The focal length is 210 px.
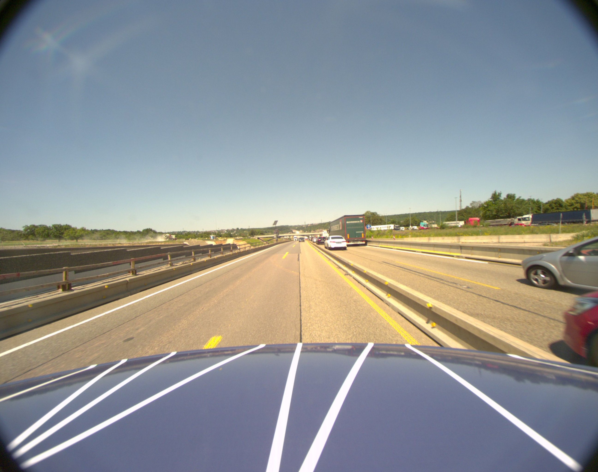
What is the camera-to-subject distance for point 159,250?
51544mm

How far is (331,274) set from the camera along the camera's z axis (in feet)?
28.8

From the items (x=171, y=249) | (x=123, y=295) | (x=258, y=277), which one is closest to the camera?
(x=123, y=295)

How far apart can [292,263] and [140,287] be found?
24.9 feet

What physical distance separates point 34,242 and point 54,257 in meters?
80.5

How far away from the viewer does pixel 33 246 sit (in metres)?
67.6

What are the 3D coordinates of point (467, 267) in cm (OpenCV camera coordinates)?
(751, 129, 940)

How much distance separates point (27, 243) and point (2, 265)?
81.8 metres

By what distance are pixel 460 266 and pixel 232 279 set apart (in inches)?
399

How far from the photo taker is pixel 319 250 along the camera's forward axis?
20.7 meters

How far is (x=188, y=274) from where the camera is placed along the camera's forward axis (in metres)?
9.79

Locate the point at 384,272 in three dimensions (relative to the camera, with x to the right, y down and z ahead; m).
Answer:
(3.50, 1.43, 8.68)

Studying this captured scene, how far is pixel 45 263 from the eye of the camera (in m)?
28.7

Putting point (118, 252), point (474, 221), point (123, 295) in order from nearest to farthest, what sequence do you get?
point (123, 295), point (118, 252), point (474, 221)

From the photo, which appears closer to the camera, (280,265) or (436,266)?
(436,266)

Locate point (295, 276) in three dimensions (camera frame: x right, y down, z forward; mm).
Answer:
(-181, 1579, 8726)

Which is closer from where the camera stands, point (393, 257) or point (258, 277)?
point (258, 277)

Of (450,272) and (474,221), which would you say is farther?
(474,221)

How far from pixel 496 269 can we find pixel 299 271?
803cm

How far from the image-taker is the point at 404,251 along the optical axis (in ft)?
57.8

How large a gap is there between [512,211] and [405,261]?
78220 mm

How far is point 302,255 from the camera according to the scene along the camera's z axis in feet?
58.0

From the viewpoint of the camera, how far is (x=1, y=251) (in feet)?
190
